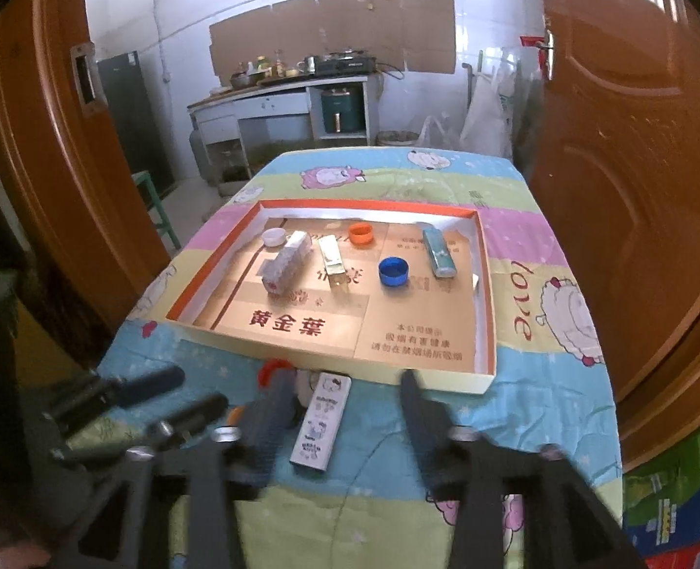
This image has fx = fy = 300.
Between pixel x=315, y=44 and pixel x=548, y=322, how far is it?
A. 218.6 centimeters B. 23.2 centimeters C. 103.5 centimeters D. 49.0 centimeters
A

Measure pixel x=515, y=316 to pixel x=175, y=283, straight line.
A. 18.5 centimeters B. 39.3 centimeters
B

In terms of distance from the camera, by what margin does pixel x=484, y=306 exceed pixel x=224, y=480?
A. 5.1 centimeters B. 9.9 centimeters C. 19.2 centimeters
C

Is pixel x=548, y=322 set back farther from the camera than pixel x=175, y=283?
A. No B. Yes
A

